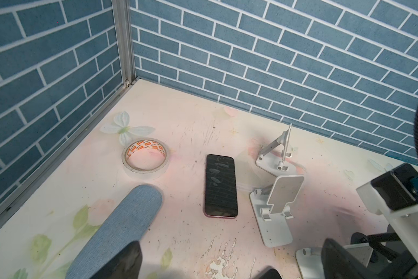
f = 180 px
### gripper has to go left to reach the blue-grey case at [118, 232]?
Yep

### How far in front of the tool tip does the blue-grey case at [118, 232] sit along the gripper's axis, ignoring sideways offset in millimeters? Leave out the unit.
134

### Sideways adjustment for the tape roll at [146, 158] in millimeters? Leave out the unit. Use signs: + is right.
-186

